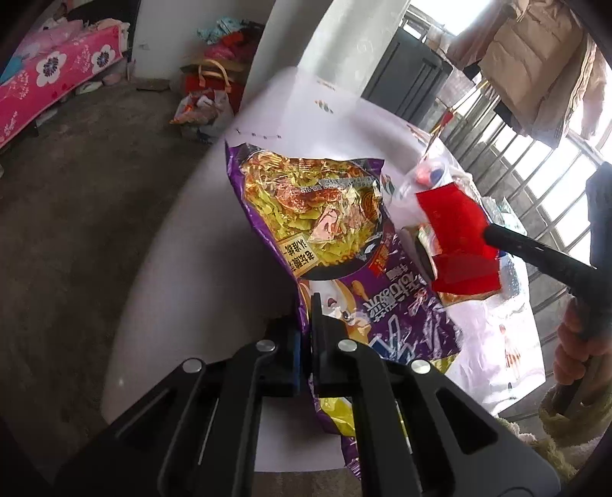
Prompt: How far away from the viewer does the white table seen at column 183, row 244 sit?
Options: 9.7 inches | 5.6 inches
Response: 5.6 inches

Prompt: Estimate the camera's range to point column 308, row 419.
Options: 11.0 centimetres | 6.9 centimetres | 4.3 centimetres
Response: 11.0 centimetres

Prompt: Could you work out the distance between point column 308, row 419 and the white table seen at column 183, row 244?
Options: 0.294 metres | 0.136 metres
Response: 0.136 metres

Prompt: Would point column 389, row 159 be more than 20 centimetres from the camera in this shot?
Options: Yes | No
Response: Yes

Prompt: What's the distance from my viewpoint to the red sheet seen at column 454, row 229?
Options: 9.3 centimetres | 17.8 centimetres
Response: 17.8 centimetres

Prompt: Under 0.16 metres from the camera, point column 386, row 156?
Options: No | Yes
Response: No

